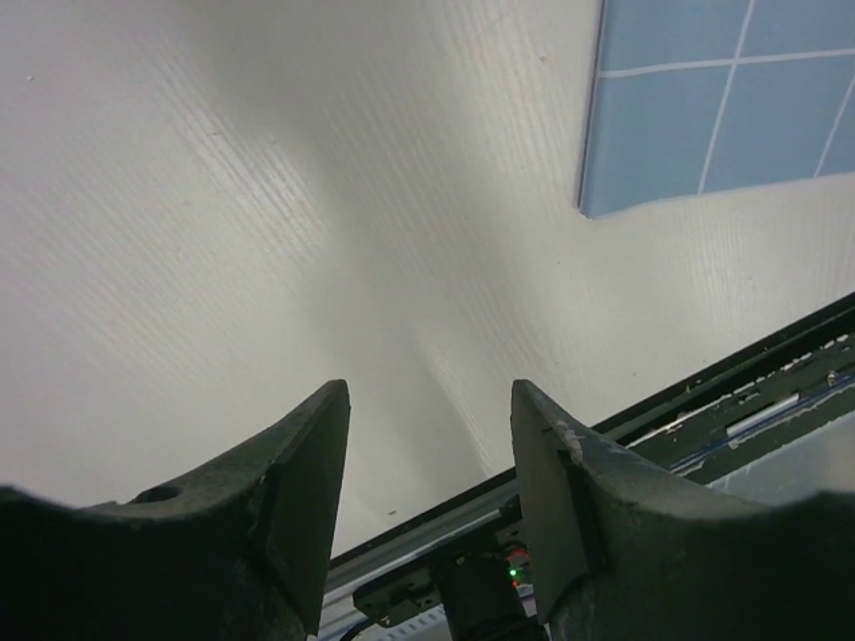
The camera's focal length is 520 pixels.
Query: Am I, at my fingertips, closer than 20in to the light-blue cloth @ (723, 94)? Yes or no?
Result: yes
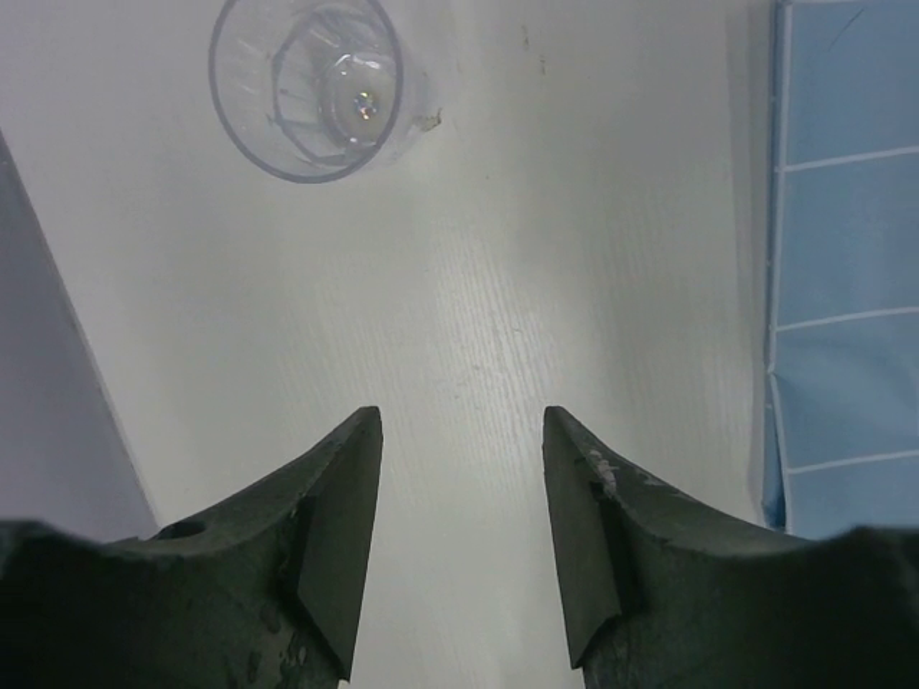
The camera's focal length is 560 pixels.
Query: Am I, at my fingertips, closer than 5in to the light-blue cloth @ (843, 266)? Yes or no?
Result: no
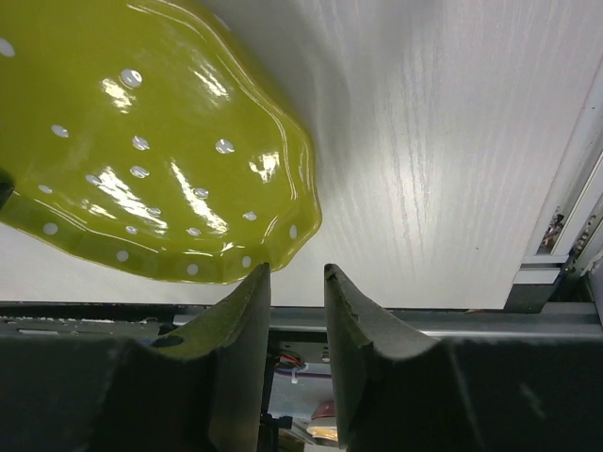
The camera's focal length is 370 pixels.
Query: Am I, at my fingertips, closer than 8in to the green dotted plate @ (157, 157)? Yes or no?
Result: yes
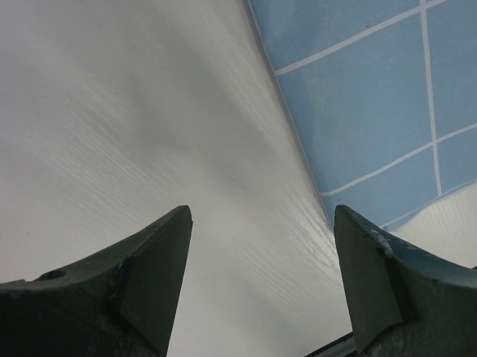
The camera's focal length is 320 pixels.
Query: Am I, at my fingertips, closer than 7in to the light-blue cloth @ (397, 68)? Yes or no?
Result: yes
